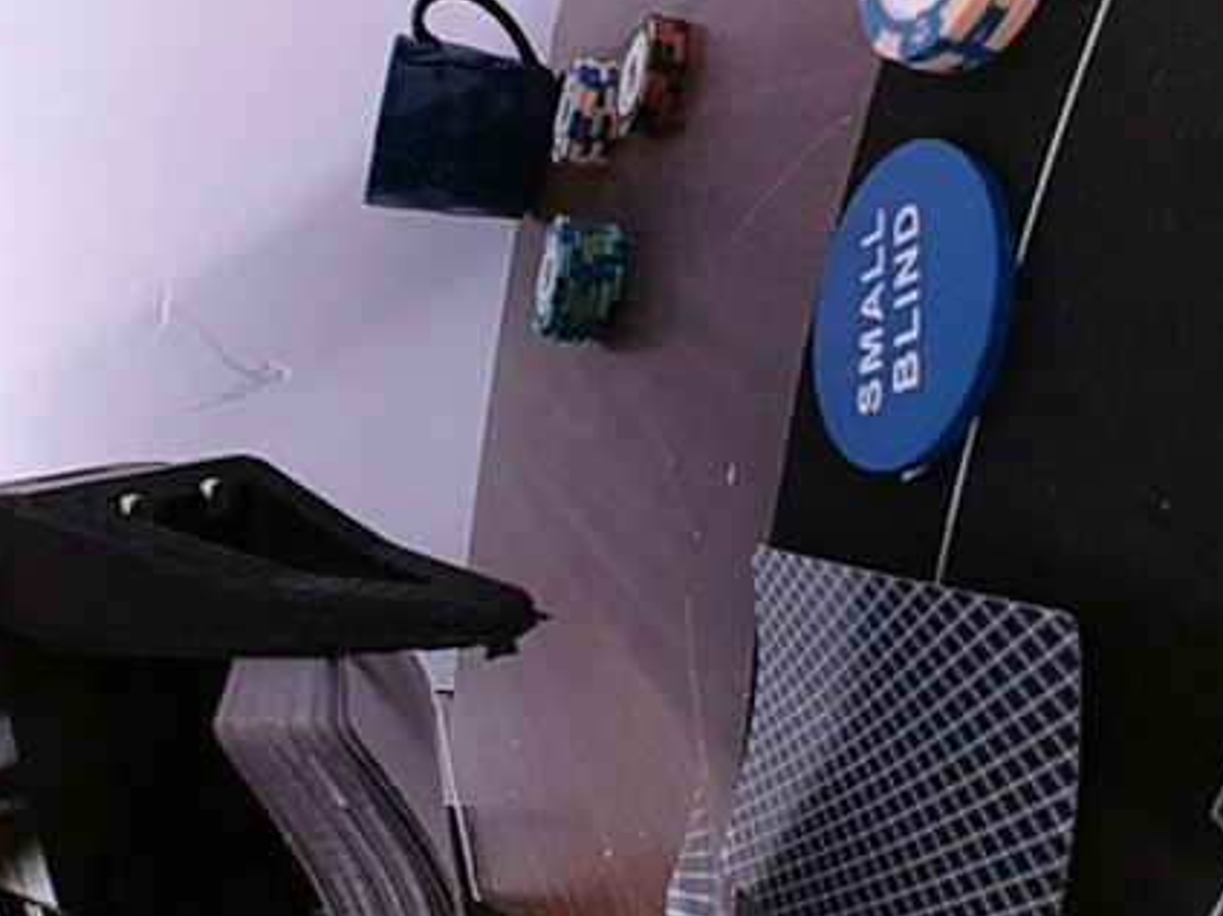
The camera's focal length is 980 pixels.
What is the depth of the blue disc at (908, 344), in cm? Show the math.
Actual size ≈ 4.7 cm
Edge pixels: (883, 471), (948, 145)
Size in pixels = √((948 - 883)² + (471 - 145)²) = 332 px
Distance from the camera = focal length · actual size / size in pixels = 980 · 4.7 / 332 = 13.9 cm
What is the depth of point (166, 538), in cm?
12.4
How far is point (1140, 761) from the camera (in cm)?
9.0
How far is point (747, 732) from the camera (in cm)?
18.6
